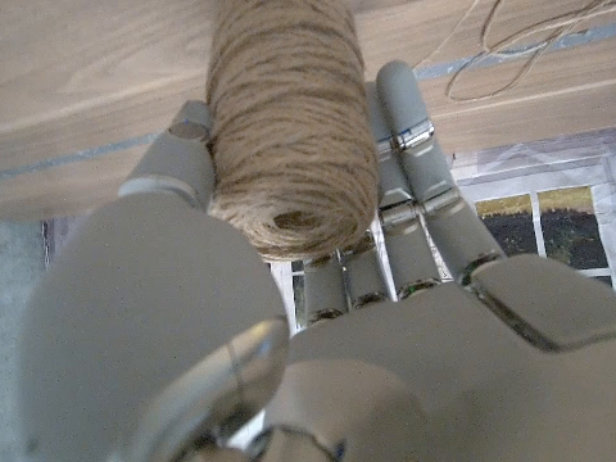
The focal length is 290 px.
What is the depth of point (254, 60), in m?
0.094
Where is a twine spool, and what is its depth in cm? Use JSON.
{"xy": [293, 141], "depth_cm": 8.7}
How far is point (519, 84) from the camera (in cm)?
29.4
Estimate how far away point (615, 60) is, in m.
0.269
